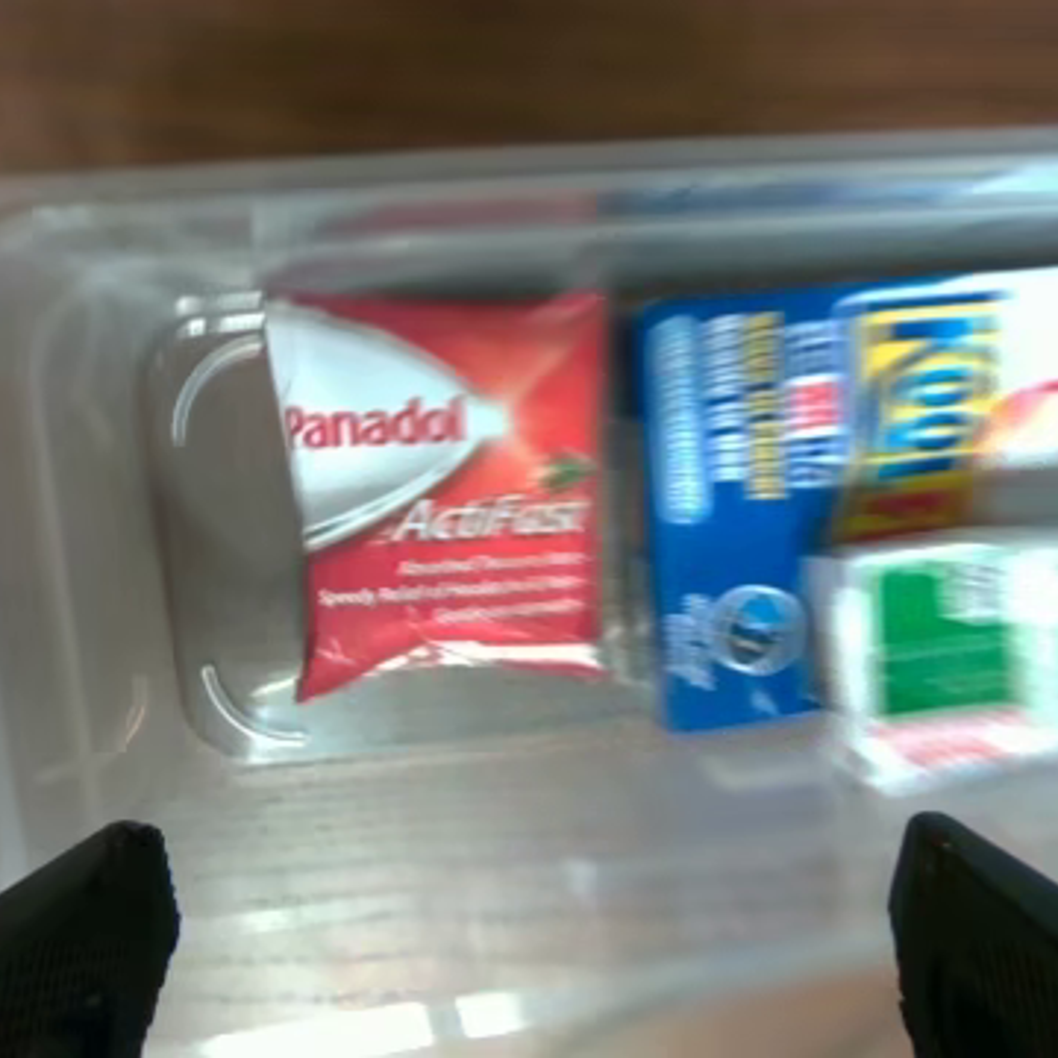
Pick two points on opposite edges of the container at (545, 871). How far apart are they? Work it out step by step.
Real size ~ 23.2 cm
Edges: (657, 144), (698, 995)
Apparent size = sqrt((698 - 657)**2 + (995 - 144)**2) = 852 px
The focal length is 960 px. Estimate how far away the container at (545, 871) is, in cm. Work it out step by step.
Distance from the camera = focal length * real size / apparent size = 960 * 23.2 / 852 = 26.1 cm
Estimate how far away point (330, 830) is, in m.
0.248
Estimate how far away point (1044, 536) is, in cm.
21.1
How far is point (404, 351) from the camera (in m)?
0.193
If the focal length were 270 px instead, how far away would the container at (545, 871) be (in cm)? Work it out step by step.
Distance from the camera = focal length * real size / apparent size = 270 * 23.2 / 852 = 7.4 cm
